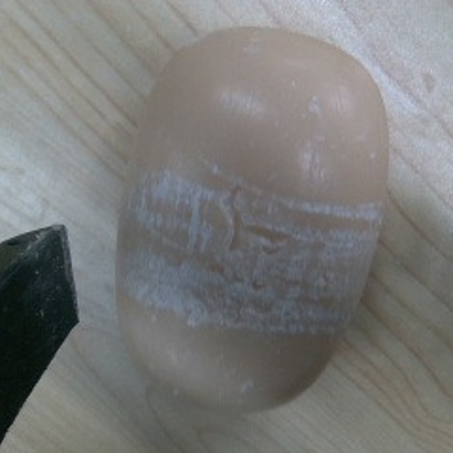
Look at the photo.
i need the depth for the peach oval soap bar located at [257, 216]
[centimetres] Close to 7.3 centimetres.
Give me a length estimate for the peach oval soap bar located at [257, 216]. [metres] Roughly 0.076 metres.
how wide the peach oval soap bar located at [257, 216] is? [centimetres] Around 4.9 centimetres, I'd say.
